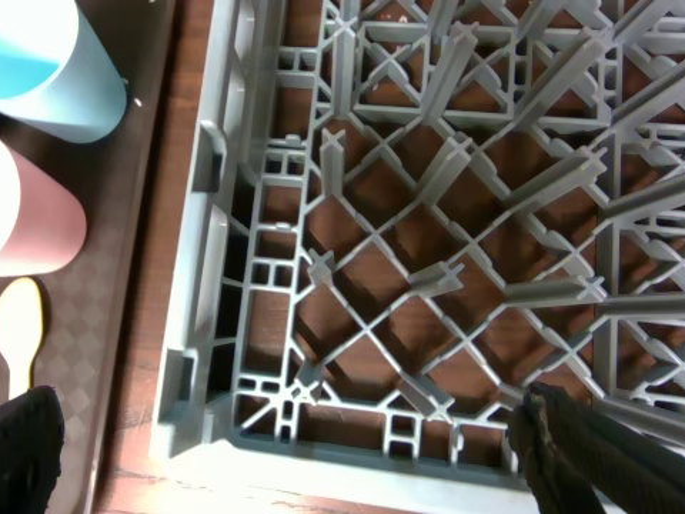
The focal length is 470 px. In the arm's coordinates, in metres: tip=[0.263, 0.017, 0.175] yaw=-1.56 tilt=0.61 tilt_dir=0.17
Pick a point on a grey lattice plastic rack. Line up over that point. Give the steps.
Grey lattice plastic rack: at (674, 37)
Where the gripper would land: (315, 367)
Offset right in the picture: about 0.208 m
Offset up in the picture: about 0.188 m
Picture right, in the arm's axes = (cos(yaw), sin(yaw)) = (cos(-1.56), sin(-1.56)) = (0.011, -1.000)
Picture up, in the arm's axes = (-sin(yaw), cos(yaw)) = (1.000, 0.011)
Move = offset right * picture right + offset up * picture up = 0.208 * (0.011, -1.000) + 0.188 * (1.000, 0.011) = (0.190, -0.206) m
Target = tip + move = (0.263, 0.017) + (0.190, -0.206) = (0.453, -0.189) m
Length of the move = sqrt(0.190^2 + (-0.206)^2) = 0.280 m
Already lined up (within 0.02 m)? 0.280 >= 0.02, so no
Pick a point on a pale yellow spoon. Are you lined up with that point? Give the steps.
Pale yellow spoon: at (17, 323)
Where the gripper would land: (315, 367)
Offset right in the picture: about -0.189 m
Offset up in the picture: about 0.024 m
Picture right, in the arm's axes = (cos(yaw), sin(yaw)) = (cos(-1.56), sin(-1.56)) = (0.011, -1.000)
Picture up, in the arm's axes = (-sin(yaw), cos(yaw)) = (1.000, 0.011)
Move = offset right * picture right + offset up * picture up = -0.189 * (0.011, -1.000) + 0.024 * (1.000, 0.011) = (0.022, 0.189) m
Target = tip + move = (0.263, 0.017) + (0.022, 0.189) = (0.285, 0.206) m
Length of the move = sqrt(0.022^2 + 0.189^2) = 0.190 m
Lined up (within 0.02 m)? 0.190 >= 0.02, so no
